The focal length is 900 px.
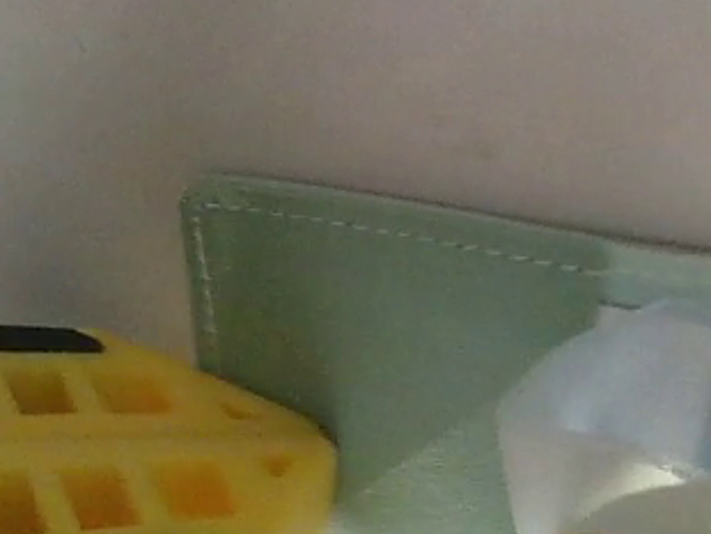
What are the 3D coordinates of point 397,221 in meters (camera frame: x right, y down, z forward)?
(0.006, -0.006, 0.117)

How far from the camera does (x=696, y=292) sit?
10.6cm

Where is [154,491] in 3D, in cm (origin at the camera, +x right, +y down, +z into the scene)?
(-2.4, 2.6, 10.7)

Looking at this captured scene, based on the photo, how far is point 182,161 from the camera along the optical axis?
12.6cm

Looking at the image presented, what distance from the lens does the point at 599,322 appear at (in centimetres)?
11.2

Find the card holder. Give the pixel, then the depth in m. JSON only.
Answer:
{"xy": [418, 372], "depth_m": 0.125}

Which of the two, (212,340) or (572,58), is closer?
(572,58)

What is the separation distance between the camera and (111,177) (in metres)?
0.13

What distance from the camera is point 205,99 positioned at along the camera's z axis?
12.0 cm

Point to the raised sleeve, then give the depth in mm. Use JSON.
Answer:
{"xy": [650, 395], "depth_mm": 111}

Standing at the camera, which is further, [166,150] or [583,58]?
[166,150]

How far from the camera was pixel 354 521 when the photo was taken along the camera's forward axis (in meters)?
0.14

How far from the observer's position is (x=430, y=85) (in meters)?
0.11

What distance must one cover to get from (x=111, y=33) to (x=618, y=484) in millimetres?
88

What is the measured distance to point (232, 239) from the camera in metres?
0.13

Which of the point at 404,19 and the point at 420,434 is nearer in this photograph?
the point at 404,19

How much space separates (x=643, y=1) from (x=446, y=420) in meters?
0.06
